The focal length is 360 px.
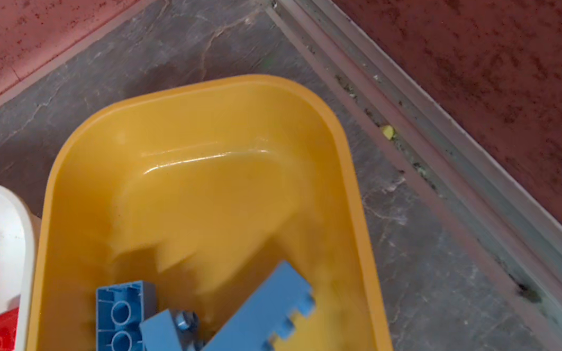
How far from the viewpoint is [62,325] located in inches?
6.66

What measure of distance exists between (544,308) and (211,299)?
182 millimetres

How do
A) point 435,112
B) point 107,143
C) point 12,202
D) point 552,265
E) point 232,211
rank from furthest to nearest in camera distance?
point 435,112 → point 552,265 → point 232,211 → point 107,143 → point 12,202

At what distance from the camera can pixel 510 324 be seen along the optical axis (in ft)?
0.71

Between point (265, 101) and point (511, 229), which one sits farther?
point (511, 229)

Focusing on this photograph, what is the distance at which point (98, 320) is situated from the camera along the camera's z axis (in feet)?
0.63

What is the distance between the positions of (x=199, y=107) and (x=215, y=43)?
0.338ft

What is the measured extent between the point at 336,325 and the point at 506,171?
17.2 cm

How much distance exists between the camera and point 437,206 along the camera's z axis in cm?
23.9

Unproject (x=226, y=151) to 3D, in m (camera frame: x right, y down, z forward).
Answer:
(-0.039, -0.015, 0.243)

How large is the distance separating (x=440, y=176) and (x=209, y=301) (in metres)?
0.17

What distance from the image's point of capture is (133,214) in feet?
0.77

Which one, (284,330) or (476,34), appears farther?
(476,34)

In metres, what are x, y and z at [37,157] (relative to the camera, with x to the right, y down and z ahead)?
(-0.203, -0.014, 0.259)

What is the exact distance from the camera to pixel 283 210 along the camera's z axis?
0.770 feet

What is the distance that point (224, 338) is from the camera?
0.584 feet

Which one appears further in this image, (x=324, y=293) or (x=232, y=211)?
(x=232, y=211)

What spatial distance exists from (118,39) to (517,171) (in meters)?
0.32

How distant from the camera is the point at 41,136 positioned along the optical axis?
10.48 inches

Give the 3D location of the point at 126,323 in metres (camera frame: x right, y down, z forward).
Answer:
(-0.090, 0.081, 0.191)

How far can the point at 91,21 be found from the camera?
1.052 feet

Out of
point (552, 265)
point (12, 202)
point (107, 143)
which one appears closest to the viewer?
point (12, 202)

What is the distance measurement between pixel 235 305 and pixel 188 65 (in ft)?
0.58
